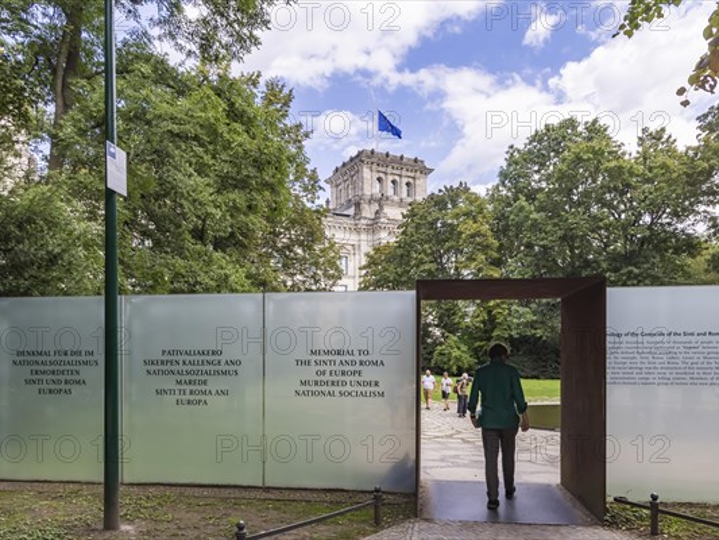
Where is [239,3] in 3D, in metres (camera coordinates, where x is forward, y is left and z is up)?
(15.82, 3.22, 7.13)

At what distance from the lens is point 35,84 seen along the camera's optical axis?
15037mm

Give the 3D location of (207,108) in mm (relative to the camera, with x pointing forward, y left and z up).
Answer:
(15355, 3965, 4191)

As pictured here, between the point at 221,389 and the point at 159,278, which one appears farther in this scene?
the point at 159,278

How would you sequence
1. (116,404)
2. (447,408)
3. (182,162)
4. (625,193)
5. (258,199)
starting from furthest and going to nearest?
(625,193) → (447,408) → (258,199) → (182,162) → (116,404)

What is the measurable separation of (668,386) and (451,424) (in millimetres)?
9219

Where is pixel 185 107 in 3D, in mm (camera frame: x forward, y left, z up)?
(14762, 4354, 4066)

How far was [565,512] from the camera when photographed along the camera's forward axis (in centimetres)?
728

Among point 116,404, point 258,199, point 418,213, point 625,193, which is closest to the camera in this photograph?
point 116,404

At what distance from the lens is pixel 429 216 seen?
45.0m

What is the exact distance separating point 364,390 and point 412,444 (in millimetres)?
972

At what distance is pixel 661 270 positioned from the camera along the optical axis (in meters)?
31.7

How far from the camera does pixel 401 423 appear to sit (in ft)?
26.9

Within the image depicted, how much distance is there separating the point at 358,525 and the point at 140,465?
3.67 meters

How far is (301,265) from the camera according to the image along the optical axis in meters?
32.8

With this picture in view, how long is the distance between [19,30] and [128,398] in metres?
9.95

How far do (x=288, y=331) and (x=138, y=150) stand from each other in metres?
8.32

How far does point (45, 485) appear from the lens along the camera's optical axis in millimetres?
8514

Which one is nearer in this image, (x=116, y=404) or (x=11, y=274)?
(x=116, y=404)

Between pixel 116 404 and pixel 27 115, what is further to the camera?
pixel 27 115

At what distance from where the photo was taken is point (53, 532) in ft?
20.7

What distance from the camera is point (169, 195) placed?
15.4 metres

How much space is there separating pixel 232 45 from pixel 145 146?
4.49 meters
